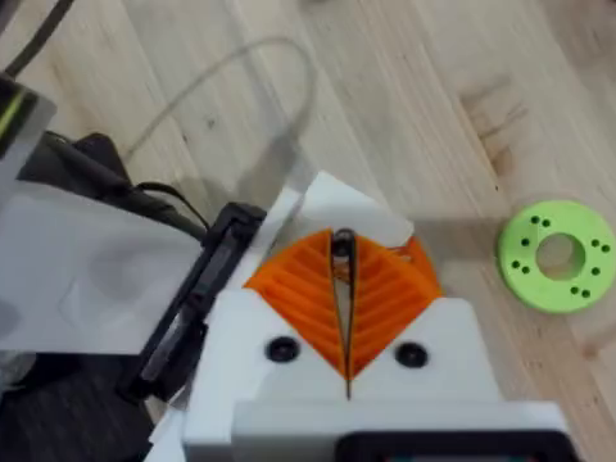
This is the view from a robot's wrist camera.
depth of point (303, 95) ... 15.8 in
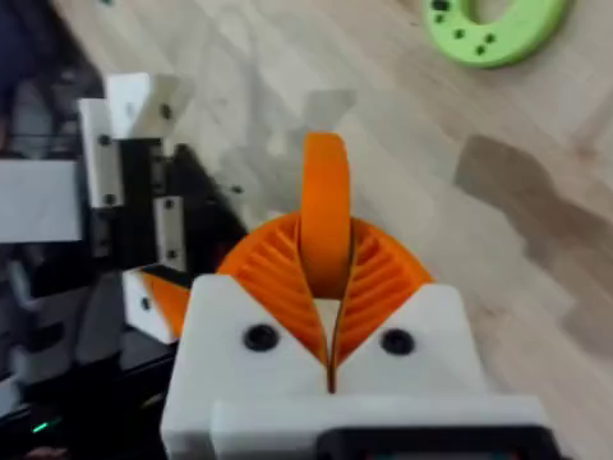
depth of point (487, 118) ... 12.8 in
